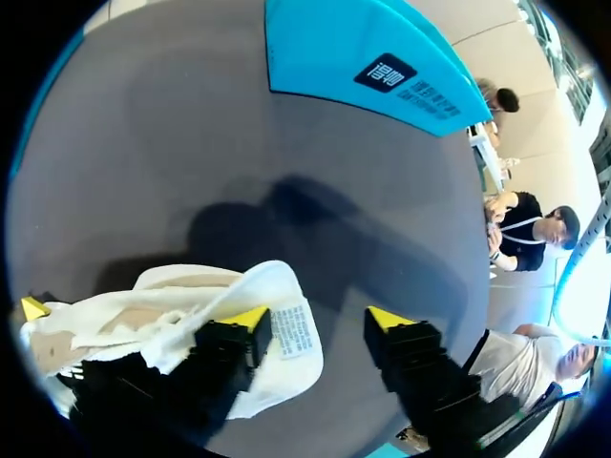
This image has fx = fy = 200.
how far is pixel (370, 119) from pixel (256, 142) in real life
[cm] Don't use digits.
sixteen centimetres
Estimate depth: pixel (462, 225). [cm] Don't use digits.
thirty-six centimetres
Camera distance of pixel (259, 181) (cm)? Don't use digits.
sixteen centimetres
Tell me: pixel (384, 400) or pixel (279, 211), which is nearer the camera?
pixel (279, 211)
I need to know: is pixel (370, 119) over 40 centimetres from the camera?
no
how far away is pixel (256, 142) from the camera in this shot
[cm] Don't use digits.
sixteen centimetres
